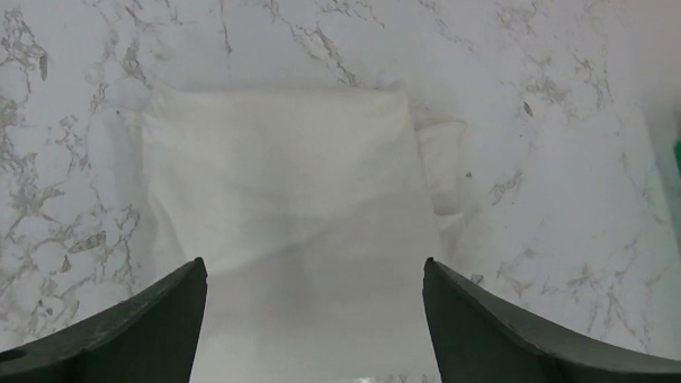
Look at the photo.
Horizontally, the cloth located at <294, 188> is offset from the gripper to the left.
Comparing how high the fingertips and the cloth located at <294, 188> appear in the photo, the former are lower.
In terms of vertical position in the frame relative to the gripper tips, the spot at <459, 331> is further down.
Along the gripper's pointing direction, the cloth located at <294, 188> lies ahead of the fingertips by 5in.
